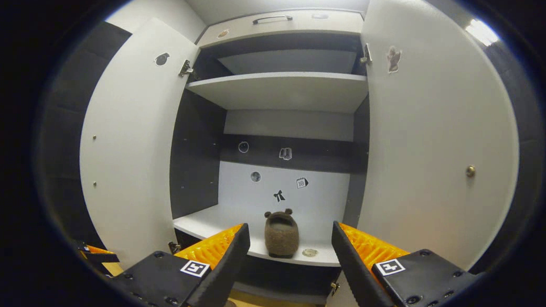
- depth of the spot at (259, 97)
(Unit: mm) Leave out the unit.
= 487
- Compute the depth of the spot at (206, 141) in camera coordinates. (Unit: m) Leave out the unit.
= 0.562
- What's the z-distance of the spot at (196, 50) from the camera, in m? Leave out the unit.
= 0.387
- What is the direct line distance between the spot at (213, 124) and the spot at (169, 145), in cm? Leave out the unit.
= 22.7
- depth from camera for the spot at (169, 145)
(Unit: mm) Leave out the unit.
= 392
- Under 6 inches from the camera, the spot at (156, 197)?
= no
